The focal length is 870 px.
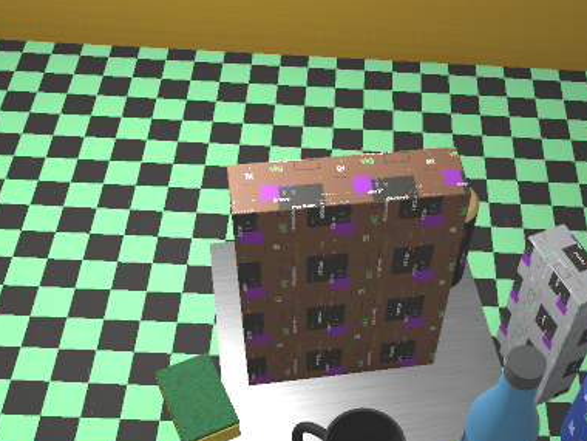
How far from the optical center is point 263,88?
1188 millimetres

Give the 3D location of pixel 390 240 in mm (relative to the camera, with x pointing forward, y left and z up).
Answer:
(735, -82, -17)

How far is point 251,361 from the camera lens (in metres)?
0.85

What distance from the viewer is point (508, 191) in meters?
1.06

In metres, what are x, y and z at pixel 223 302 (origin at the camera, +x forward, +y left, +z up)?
(0.959, 0.077, -0.090)

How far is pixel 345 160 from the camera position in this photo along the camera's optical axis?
0.73 m

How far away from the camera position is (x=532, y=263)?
2.593 ft

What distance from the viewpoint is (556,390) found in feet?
2.83

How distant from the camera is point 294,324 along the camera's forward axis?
2.671 ft

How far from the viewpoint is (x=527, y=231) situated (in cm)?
102.3

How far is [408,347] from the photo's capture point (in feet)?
2.86
